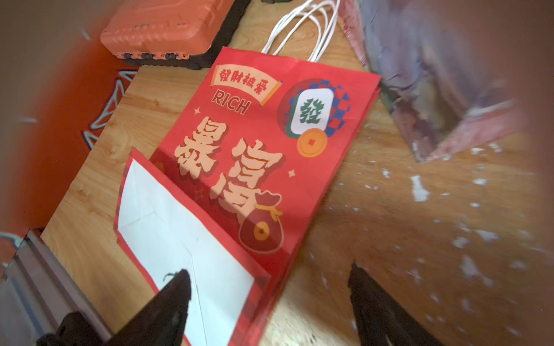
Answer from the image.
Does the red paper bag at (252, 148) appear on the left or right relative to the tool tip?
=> Left.
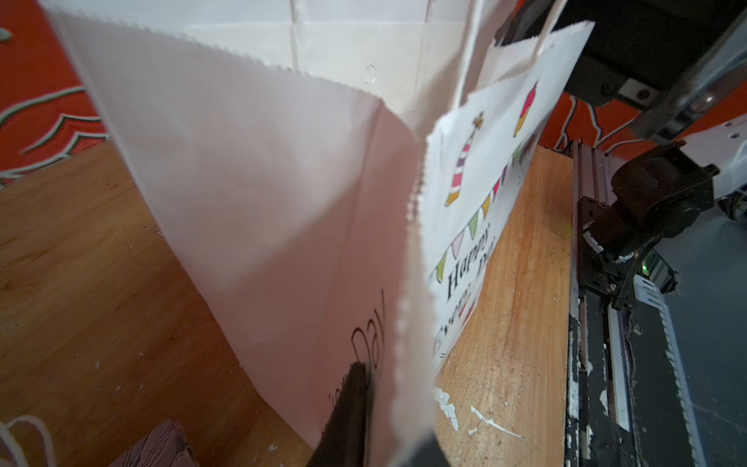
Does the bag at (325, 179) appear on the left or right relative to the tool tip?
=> Left.
